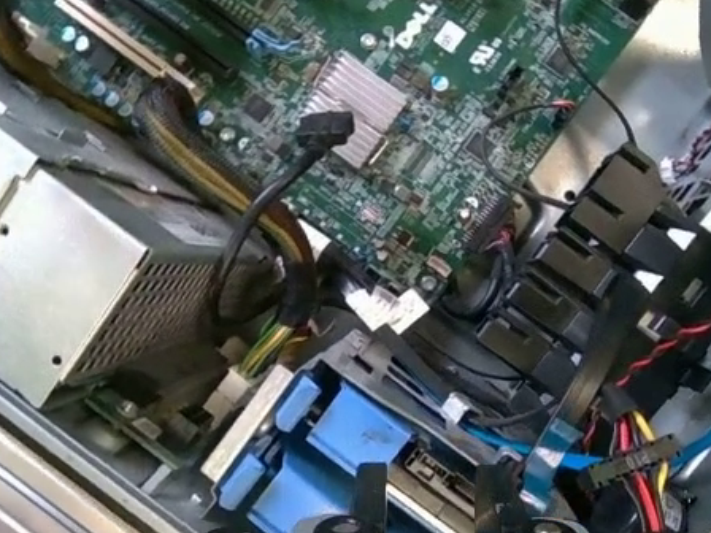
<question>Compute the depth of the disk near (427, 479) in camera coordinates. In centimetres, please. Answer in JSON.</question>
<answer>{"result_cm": 19.7}</answer>
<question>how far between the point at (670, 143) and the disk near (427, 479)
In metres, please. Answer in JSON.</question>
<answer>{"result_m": 0.237}</answer>
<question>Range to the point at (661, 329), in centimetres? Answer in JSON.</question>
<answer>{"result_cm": 22.7}</answer>
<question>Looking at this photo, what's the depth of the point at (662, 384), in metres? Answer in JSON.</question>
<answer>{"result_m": 0.233}</answer>
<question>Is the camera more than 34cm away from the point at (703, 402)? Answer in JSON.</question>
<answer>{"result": false}</answer>
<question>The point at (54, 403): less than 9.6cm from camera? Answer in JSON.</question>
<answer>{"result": false}</answer>
